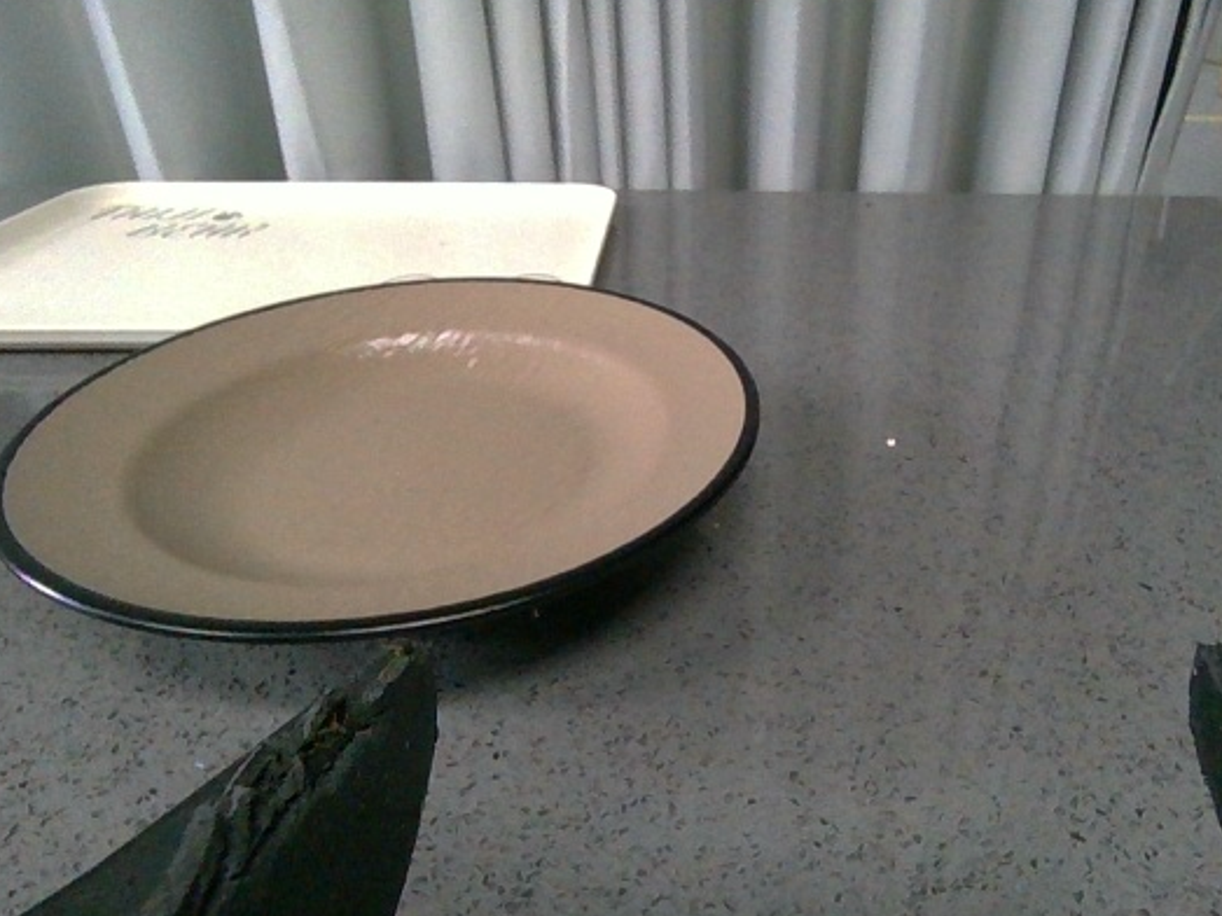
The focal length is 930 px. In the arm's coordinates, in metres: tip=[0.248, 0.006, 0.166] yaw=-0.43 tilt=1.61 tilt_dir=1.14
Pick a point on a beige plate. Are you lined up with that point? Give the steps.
Beige plate: pixel (365, 452)
Spot straight below the gripper: below the picture
Gap right in the picture ~ -0.134 m
Gap up in the picture ~ 0.208 m
Picture right, in the arm's axes = (cos(yaw), sin(yaw)) = (cos(-0.43), sin(-0.43)) = (0.909, -0.417)
Picture up, in the arm's axes = (-sin(yaw), cos(yaw)) = (0.417, 0.909)
Move = gap right * picture right + gap up * picture up = -0.134 * (0.909, -0.417) + 0.208 * (0.417, 0.909) = (-0.035, 0.245) m
Target = tip + move = (0.248, 0.006) + (-0.035, 0.245) = (0.213, 0.251) m
Length of the move = sqrt((-0.035)**2 + 0.245**2) = 0.247 m
Lined up (within 0.02 m)? 0.247 >= 0.02, so no
